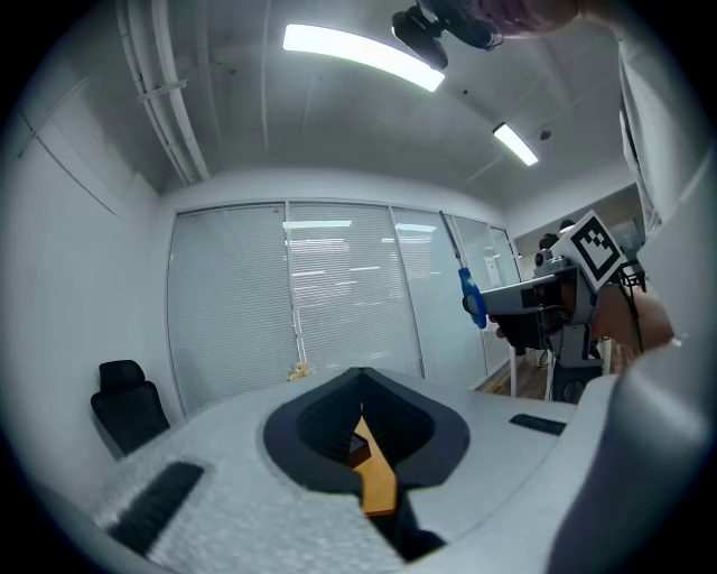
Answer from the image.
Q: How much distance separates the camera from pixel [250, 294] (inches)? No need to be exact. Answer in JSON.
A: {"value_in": 47}
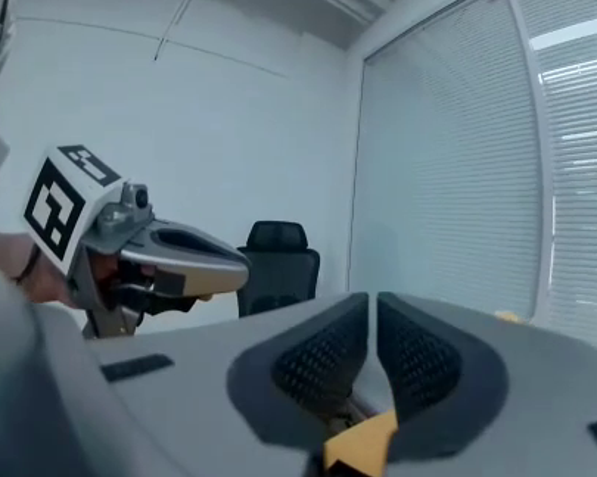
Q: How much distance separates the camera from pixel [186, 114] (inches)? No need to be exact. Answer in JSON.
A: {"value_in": 48}
